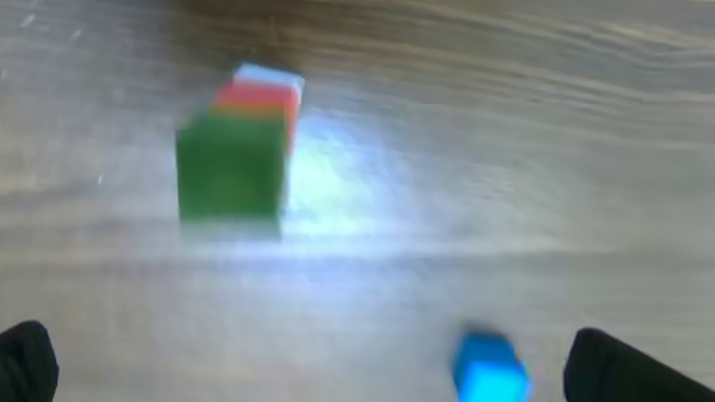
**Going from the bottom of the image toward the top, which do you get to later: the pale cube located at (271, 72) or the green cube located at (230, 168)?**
The pale cube

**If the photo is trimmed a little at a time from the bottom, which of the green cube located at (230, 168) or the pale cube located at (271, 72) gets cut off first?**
The green cube

